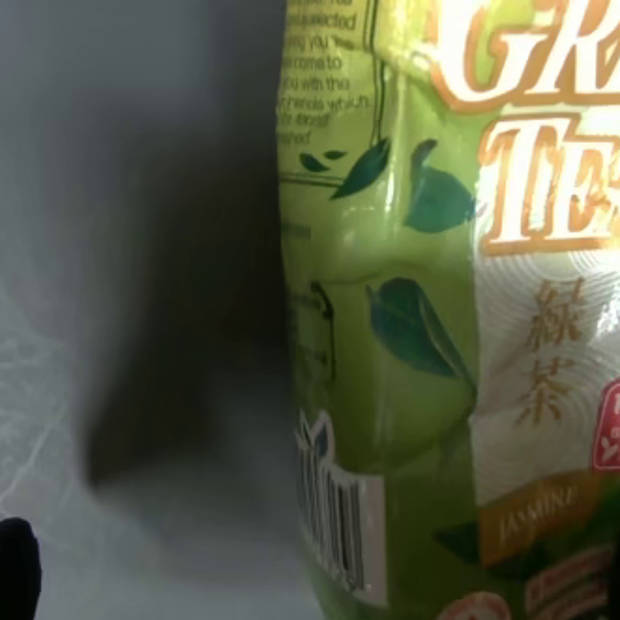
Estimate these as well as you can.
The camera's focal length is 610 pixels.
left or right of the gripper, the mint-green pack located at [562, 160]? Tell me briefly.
Going by the photo, right.
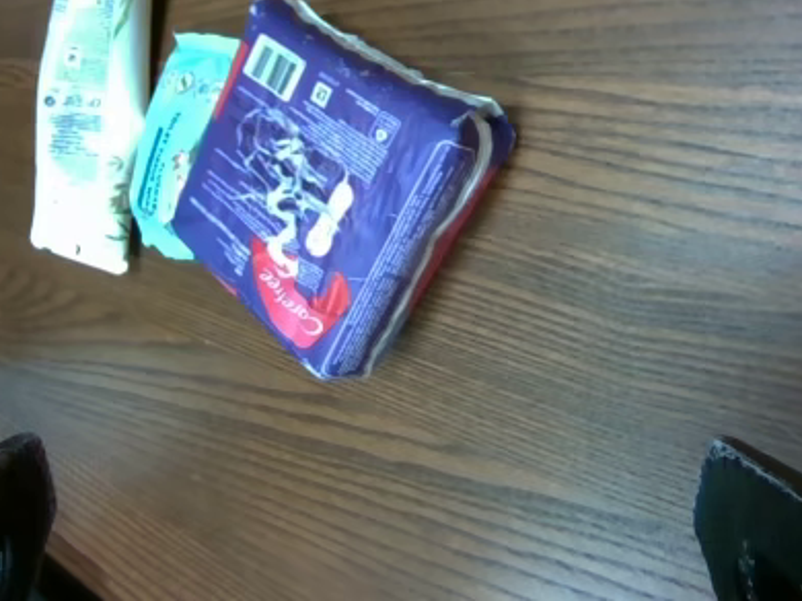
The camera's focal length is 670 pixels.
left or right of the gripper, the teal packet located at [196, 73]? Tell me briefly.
Going by the photo, left.
